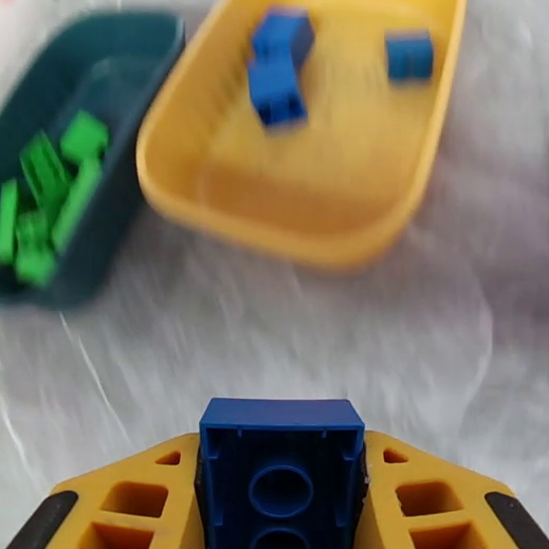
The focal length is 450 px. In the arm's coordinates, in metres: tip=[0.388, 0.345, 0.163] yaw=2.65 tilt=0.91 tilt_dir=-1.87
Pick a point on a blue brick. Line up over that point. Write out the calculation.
Blue brick: at (281, 463)
Where the gripper would land: (285, 453)
Error right in the picture ≈ 0.003 m
Error up in the picture ≈ -0.001 m
Picture right, in the arm's axes = (cos(yaw), sin(yaw)) = (cos(2.65), sin(2.65)) = (-0.882, 0.472)
Picture up, in the arm's axes = (-sin(yaw), cos(yaw)) = (-0.472, -0.882)
Move = error right * picture right + error up * picture up = 0.003 * (-0.882, 0.472) + (-0.001) * (-0.472, -0.882) = (-0.002, 0.002) m
Goal = tip + move = (0.388, 0.345) + (-0.002, 0.002) = (0.386, 0.347) m
Length of the move = sqrt((-0.002)^2 + 0.002^2) = 0.003 m
Lined up before moving (within 0.02 m)? 0.003 < 0.02, so yes
